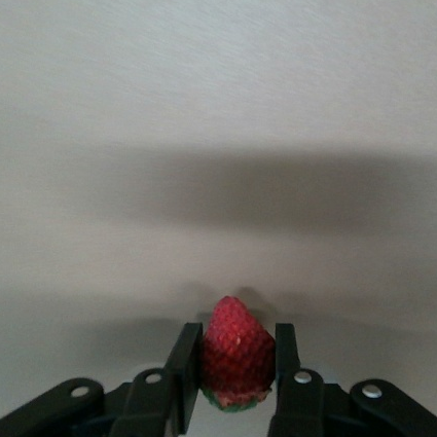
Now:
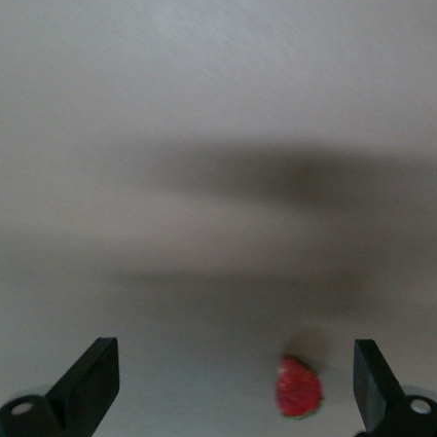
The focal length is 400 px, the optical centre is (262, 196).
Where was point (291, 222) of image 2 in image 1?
[276, 221]
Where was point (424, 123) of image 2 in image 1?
out of view
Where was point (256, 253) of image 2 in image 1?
[225, 270]
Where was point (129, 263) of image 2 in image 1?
[37, 290]
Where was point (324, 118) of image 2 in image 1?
[320, 54]
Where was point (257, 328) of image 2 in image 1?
hidden
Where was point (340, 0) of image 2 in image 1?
out of view
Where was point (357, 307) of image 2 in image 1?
[383, 349]
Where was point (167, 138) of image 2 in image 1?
[78, 95]
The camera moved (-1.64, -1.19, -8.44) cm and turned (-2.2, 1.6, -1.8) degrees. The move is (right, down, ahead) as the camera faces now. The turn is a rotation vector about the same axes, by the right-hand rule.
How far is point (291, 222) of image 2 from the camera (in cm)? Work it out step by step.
In image 1: (276, 221)
Lens distortion: small
With the camera's turn undone = (276, 221) rotated by (2.2, -1.6, 1.8) degrees = (264, 206)
Shift in x = 264 - 291 = -27 px
Pixels from centre = 264 - 262 = 2 px
Depth = (focal length * move right - pixels from centre * move ahead) / shift = (400 * (-1.64) - 2 * (-8.44)) / (-27) = (-656 - (-16.88)) / (-27) = -639.12 / (-27) = 23.7 cm
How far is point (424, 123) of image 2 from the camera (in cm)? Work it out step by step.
In image 1: out of view, so can't triangulate
Depth: about 22.6 cm
